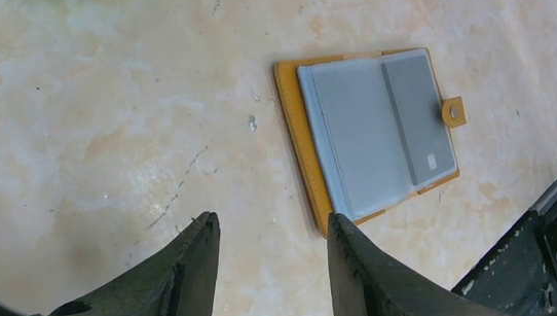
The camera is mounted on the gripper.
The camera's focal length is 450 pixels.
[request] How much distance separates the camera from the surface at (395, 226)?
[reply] About 29.7 cm from the camera.
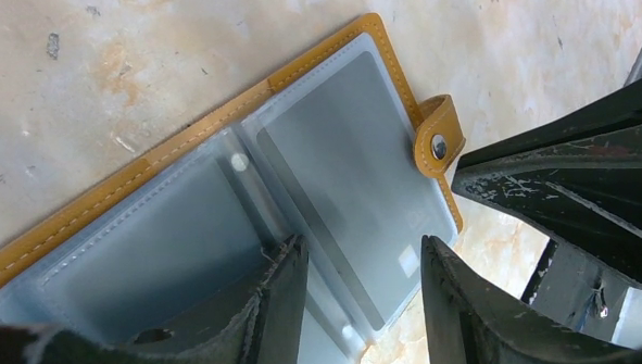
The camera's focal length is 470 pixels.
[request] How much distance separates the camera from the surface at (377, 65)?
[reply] About 17.4 cm from the camera.
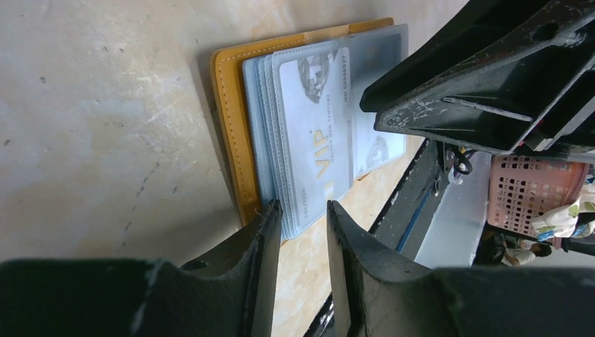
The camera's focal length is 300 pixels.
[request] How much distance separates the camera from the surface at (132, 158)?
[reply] About 10.1 cm from the camera.
